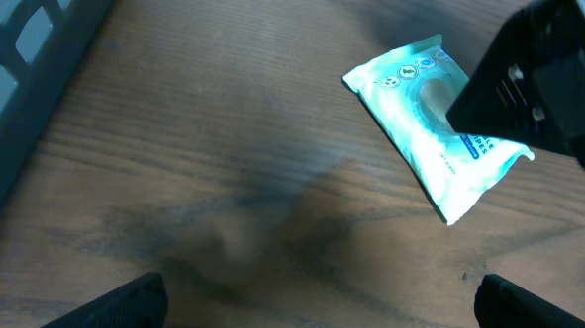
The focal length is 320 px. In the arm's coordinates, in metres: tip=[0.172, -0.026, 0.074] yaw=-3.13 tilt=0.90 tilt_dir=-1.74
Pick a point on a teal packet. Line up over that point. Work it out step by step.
Teal packet: at (408, 85)
Spot straight below the gripper: (279, 306)
Offset right in the picture ≈ 0.076 m
Offset up in the picture ≈ 0.141 m
Picture right, in the arm's axes = (cos(yaw), sin(yaw)) = (cos(-3.13), sin(-3.13)) = (-1.000, -0.012)
Picture up, in the arm's axes = (-sin(yaw), cos(yaw)) = (0.012, -1.000)
Move = offset right × picture right + offset up × picture up = 0.076 × (-1.000, -0.012) + 0.141 × (0.012, -1.000) = (-0.074, -0.142) m
Goal = tip + move = (0.172, -0.026) + (-0.074, -0.142) = (0.098, -0.168) m
Distance to move = √((-0.074)² + (-0.142)²) = 0.160 m
Lined up already (within 0.02 m)? 0.160 ≥ 0.02, so no
